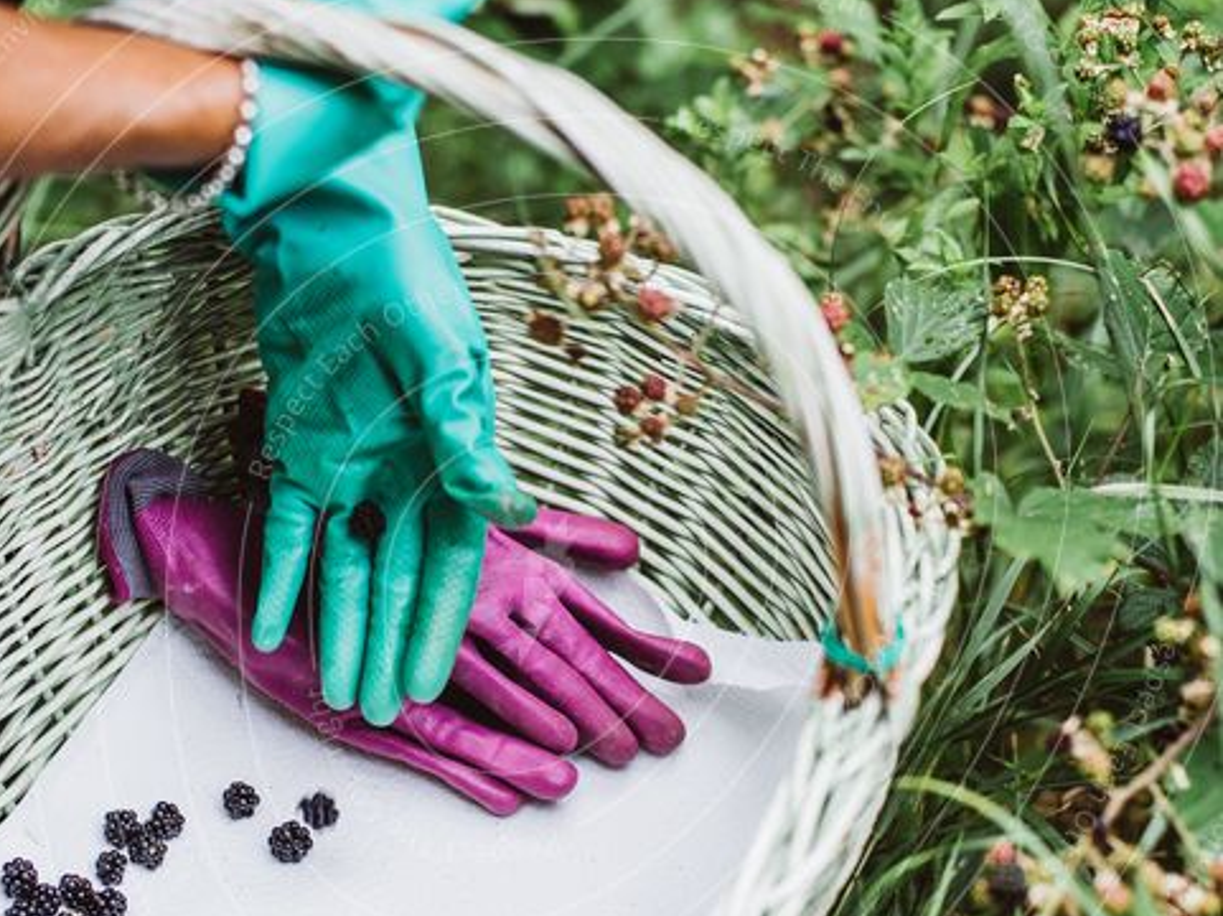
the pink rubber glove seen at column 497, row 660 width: 10.2 cm
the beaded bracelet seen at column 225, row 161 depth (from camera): 102.3 cm
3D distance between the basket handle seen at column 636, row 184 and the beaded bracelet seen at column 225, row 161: 18.0 cm
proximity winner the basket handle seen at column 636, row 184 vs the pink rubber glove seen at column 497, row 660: the basket handle
